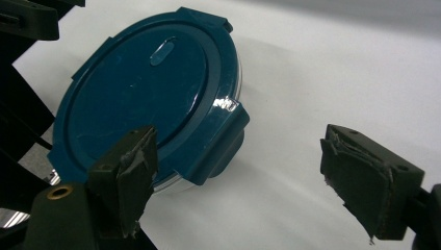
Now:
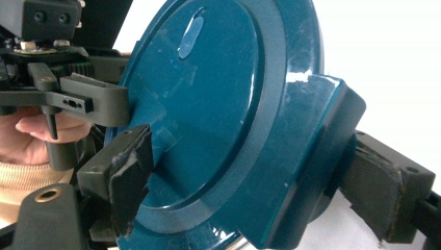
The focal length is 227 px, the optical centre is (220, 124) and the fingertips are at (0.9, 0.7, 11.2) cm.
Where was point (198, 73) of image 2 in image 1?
[163, 79]
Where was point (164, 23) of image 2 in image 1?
[139, 34]
